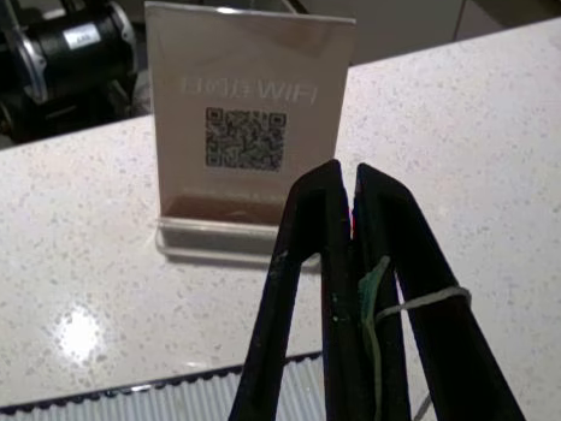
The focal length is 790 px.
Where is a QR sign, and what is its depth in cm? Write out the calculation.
Pixel: (246, 134)
Edges: (206, 137), (284, 141)
Size in pixels = sqrt((284 - 206)**2 + (141 - 137)**2) = 78 px
Real size ~ 4.3 cm
Distance = focal length * real size / size in pixels = 790 * 4.3 / 78 = 43.6 cm
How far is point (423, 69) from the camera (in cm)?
61.3
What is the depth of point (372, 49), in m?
1.19
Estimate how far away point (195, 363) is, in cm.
42.7
